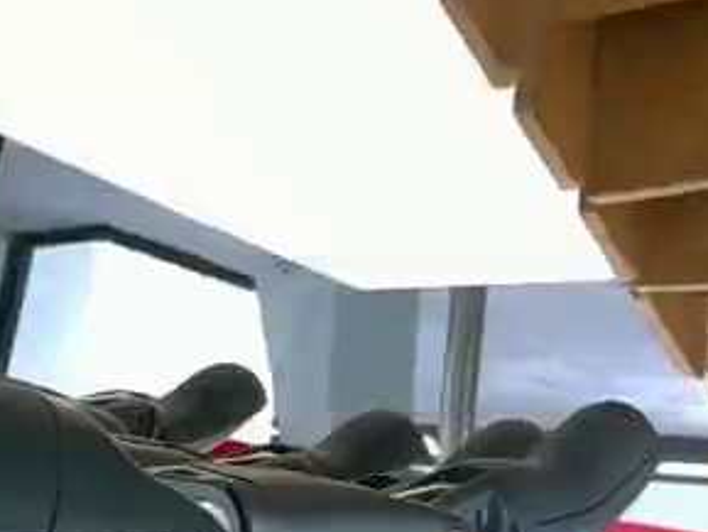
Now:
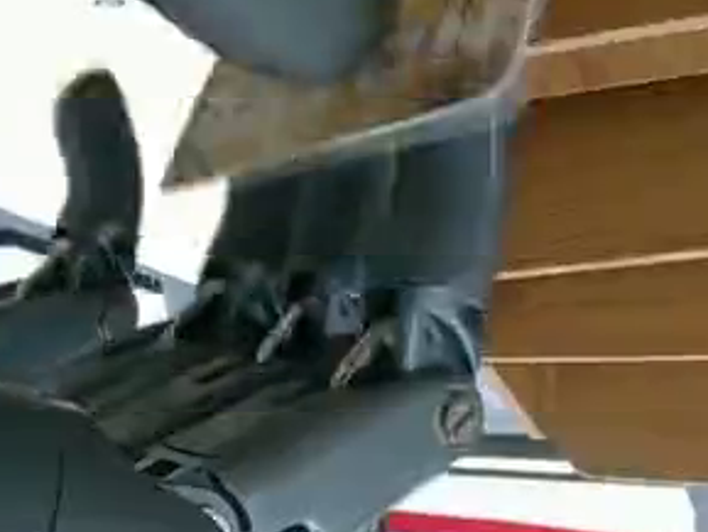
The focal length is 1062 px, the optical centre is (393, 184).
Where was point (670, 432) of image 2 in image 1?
out of view
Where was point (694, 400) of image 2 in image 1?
out of view
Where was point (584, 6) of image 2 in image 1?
out of view
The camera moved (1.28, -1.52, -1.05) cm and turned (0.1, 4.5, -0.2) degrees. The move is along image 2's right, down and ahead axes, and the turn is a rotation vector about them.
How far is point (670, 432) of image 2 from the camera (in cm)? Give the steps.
In image 1: out of view, so can't triangulate
Depth: about 21.4 cm
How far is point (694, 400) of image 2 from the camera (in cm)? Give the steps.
In image 1: out of view, so can't triangulate
Depth: about 21.3 cm
